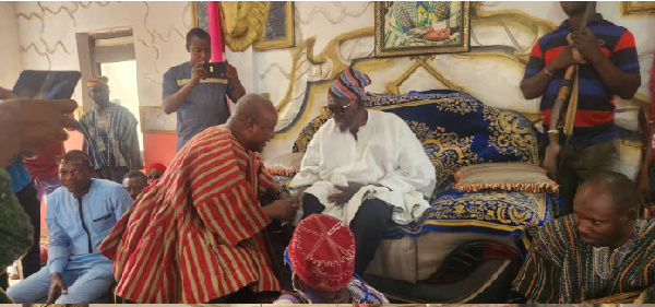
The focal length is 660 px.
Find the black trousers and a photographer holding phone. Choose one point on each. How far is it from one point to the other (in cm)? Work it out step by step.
Black trousers: pixel (359, 226), depth ≈ 350.7 cm
Photographer holding phone: pixel (199, 89), depth ≈ 371.1 cm
Offset across the image ≈ 116.3 cm
Depth offset = 371.1 - 350.7 = 20.4 cm
Distance = sqrt(offset across the image^2 + depth offset^2) = sqrt(116.3^2 + 20.4^2) = 118.1 cm
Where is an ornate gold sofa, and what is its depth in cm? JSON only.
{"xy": [454, 219], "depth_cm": 339.2}
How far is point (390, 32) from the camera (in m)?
3.539
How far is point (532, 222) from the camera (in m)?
3.341
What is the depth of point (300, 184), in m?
3.606
